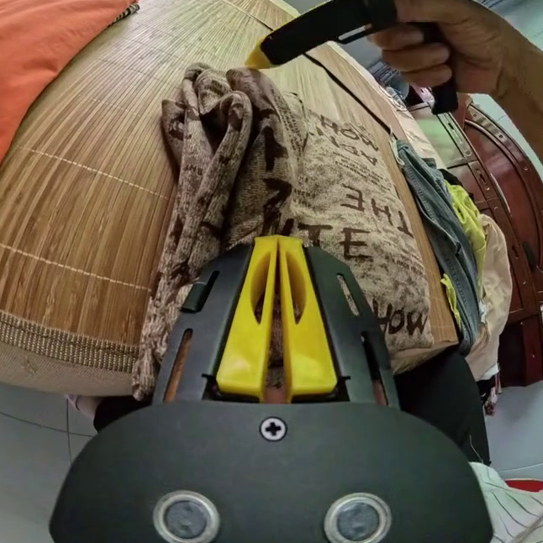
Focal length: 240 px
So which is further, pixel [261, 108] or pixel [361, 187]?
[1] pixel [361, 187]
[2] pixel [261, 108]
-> 1
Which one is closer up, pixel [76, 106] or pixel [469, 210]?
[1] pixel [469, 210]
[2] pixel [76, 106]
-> 2
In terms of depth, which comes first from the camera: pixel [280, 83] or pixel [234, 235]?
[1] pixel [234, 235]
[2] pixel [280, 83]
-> 1
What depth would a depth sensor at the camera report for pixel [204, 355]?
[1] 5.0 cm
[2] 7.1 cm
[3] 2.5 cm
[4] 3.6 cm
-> 2
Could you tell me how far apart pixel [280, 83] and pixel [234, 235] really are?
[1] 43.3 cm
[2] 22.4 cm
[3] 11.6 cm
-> 1
